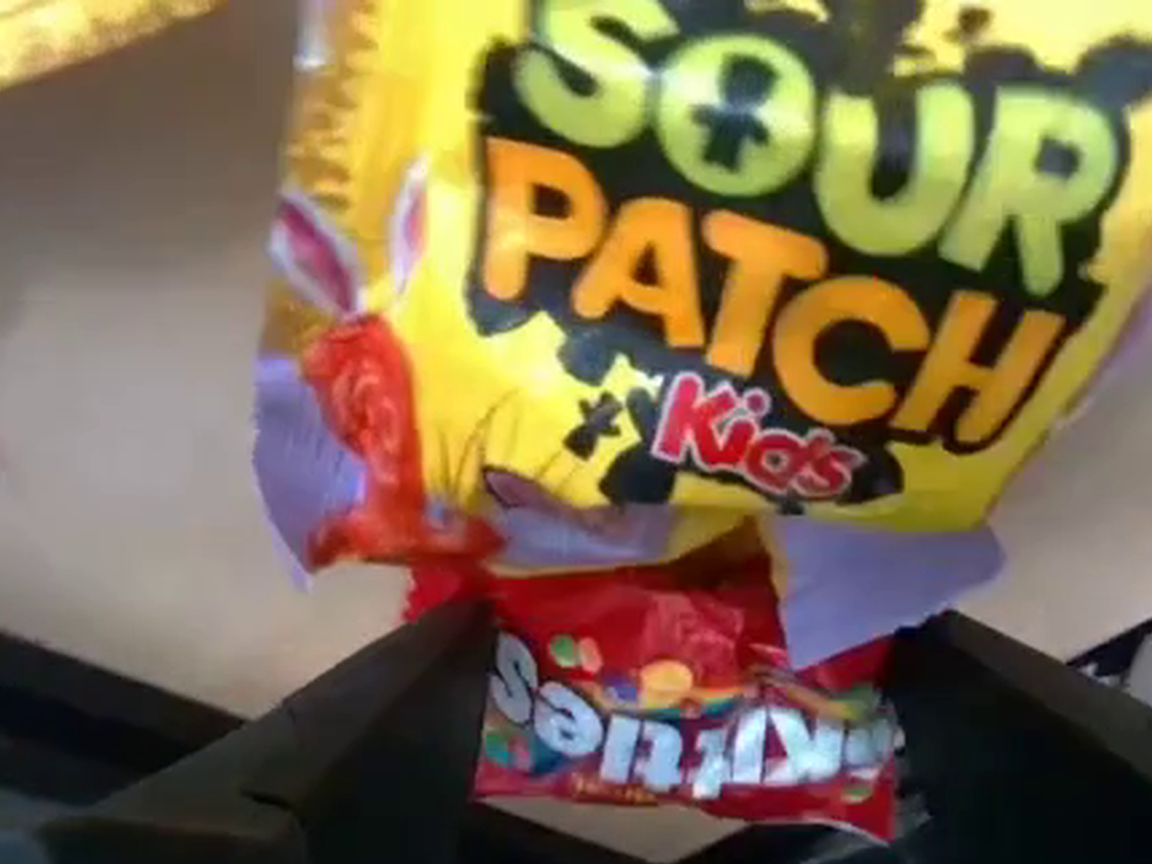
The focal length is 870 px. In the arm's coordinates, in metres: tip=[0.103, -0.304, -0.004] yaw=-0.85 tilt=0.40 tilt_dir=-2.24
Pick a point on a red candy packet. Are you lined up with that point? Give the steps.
Red candy packet: pixel (680, 723)
Spot straight below the gripper: (700, 642)
Gap right in the picture ~ -0.004 m
Gap up in the picture ~ 0.003 m
Picture right, in the arm's axes = (cos(yaw), sin(yaw)) = (cos(-0.85), sin(-0.85)) = (0.660, -0.751)
Picture up, in the arm's axes = (-sin(yaw), cos(yaw)) = (0.751, 0.660)
Move = gap right * picture right + gap up * picture up = -0.004 * (0.660, -0.751) + 0.003 * (0.751, 0.660) = (0.000, 0.005) m
Goal = tip + move = (0.103, -0.304) + (0.000, 0.005) = (0.103, -0.299) m
Length of the move = sqrt(0.000**2 + 0.005**2) = 0.005 m
Lined up (within 0.02 m)? 0.005 < 0.02, so yes
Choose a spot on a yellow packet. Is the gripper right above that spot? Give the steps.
Yellow packet: pixel (833, 242)
Spot straight below the gripper: (700, 642)
Gap right in the picture ~ 0.003 m
Gap up in the picture ~ 0.063 m
Picture right, in the arm's axes = (cos(yaw), sin(yaw)) = (cos(-0.85), sin(-0.85)) = (0.660, -0.751)
Picture up, in the arm's axes = (-sin(yaw), cos(yaw)) = (0.751, 0.660)
Move = gap right * picture right + gap up * picture up = 0.003 * (0.660, -0.751) + 0.063 * (0.751, 0.660) = (0.049, 0.039) m
Goal = tip + move = (0.103, -0.304) + (0.049, 0.039) = (0.152, -0.265) m
Length of the move = sqrt(0.049**2 + 0.039**2) = 0.063 m
Lined up (within 0.02 m)? 0.063 >= 0.02, so no
